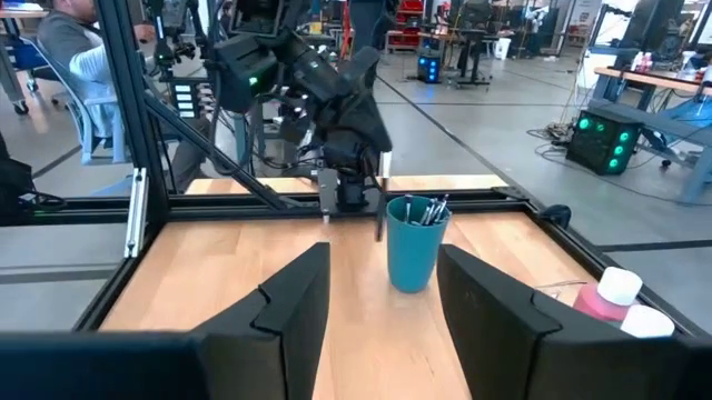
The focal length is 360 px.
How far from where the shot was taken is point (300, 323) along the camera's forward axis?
0.07m

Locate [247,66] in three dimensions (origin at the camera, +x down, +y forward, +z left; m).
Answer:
(-0.144, 0.394, 0.117)

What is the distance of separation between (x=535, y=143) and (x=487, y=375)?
430.6cm

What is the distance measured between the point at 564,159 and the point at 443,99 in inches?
89.18

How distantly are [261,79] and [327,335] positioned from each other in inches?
12.43

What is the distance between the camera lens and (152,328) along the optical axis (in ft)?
1.47

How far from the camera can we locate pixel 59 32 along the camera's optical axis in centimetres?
166.5

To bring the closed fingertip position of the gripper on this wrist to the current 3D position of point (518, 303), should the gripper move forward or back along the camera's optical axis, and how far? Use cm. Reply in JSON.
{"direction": "back", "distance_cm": 4.1}

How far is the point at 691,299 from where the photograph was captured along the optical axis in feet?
5.93

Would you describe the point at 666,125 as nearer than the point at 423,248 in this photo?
No

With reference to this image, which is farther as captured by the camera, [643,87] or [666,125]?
[643,87]

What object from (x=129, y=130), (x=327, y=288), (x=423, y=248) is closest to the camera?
(x=327, y=288)

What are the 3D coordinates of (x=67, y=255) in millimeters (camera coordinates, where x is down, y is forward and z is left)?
(302, 1879, 1503)

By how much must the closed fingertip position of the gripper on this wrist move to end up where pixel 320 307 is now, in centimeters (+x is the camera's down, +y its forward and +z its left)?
(0.9, -2.0, 1.9)

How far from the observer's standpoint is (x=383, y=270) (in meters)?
0.57

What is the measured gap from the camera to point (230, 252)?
59.2cm

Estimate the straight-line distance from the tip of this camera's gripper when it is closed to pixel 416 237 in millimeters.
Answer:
365

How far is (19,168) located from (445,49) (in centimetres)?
630.7

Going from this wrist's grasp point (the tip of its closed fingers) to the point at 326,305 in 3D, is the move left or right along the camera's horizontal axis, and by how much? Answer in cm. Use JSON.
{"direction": "left", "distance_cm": 1.8}

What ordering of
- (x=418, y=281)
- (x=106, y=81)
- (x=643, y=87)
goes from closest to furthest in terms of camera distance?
(x=418, y=281)
(x=106, y=81)
(x=643, y=87)

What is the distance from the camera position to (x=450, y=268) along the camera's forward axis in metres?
0.10

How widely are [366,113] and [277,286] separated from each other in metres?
0.40

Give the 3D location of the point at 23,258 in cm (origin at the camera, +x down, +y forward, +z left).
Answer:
(31.4, 184.5, 169.8)

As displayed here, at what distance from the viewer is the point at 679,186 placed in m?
3.04

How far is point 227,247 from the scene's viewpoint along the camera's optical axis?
0.61m

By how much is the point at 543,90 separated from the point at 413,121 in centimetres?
254.9

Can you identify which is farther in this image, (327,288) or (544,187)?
(544,187)
